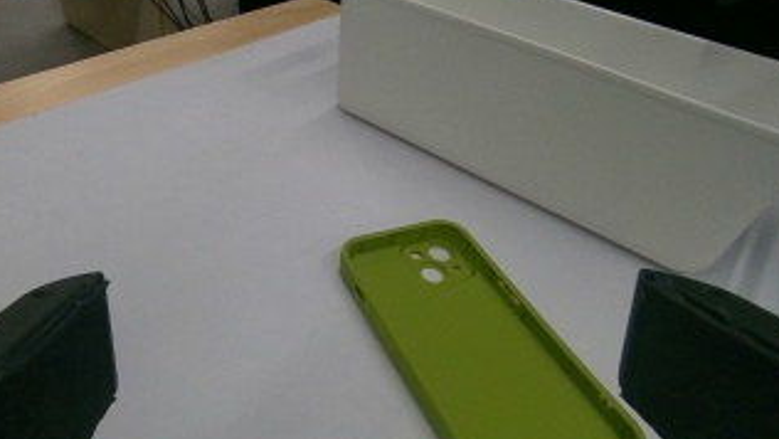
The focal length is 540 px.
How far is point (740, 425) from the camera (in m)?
0.06
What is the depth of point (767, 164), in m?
0.24
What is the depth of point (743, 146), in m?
0.24
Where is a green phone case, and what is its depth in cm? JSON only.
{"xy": [538, 432], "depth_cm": 22.1}
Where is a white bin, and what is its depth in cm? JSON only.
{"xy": [647, 129], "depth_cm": 26.8}
